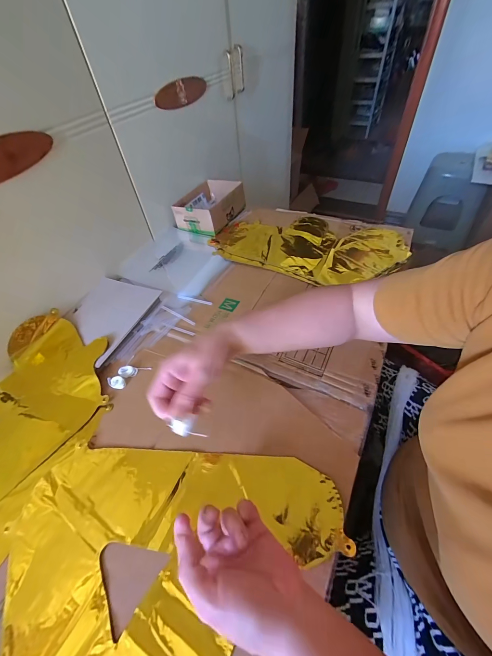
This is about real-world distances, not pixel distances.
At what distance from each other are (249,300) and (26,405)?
1.385ft

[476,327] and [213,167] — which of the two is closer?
[476,327]

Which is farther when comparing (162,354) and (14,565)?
(162,354)

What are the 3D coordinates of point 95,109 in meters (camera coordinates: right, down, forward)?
(-0.284, -0.412, 0.514)

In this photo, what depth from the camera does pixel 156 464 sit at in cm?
36.2

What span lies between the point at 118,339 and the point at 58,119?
0.410m

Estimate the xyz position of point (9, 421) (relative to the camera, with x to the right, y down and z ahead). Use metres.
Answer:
(-0.370, 0.146, 0.427)

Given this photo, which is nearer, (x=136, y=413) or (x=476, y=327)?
(x=476, y=327)

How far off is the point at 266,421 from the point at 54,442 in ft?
1.022

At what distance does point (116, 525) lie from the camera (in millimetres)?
319

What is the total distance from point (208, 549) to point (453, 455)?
24.6 cm

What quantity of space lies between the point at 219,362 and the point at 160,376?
6.7 cm

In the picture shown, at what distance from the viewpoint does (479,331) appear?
9.52 inches

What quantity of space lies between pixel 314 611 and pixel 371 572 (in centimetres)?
30.6

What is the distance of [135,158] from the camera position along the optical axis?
1048 millimetres

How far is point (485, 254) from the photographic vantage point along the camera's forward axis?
242mm

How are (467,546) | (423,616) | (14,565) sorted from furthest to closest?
(423,616)
(14,565)
(467,546)

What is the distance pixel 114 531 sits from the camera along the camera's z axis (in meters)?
0.314

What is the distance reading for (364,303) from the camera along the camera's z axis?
14.78 inches

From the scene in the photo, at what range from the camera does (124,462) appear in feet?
1.190

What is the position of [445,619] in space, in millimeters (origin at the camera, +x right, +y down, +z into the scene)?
(241, 352, 330)

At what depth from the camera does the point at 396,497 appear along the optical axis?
0.436 metres

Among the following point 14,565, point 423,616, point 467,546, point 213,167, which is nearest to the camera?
point 467,546
